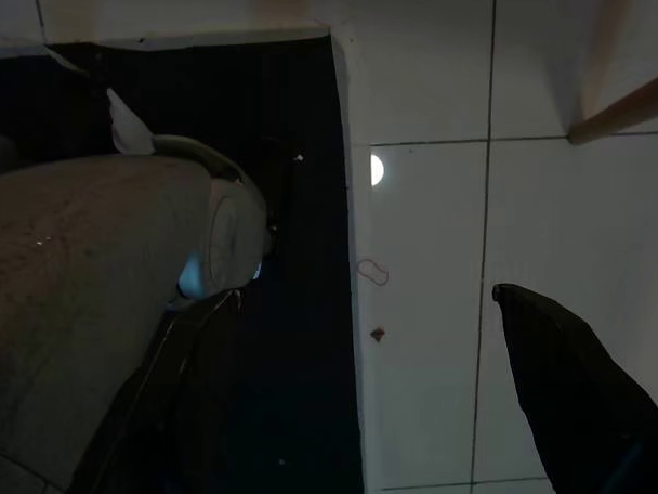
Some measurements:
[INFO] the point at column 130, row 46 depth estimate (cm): 58.0
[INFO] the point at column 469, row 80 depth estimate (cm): 61.2
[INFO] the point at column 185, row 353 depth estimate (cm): 7.8
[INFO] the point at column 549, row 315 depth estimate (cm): 8.8
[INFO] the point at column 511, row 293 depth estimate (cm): 10.6
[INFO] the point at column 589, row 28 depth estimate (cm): 59.7
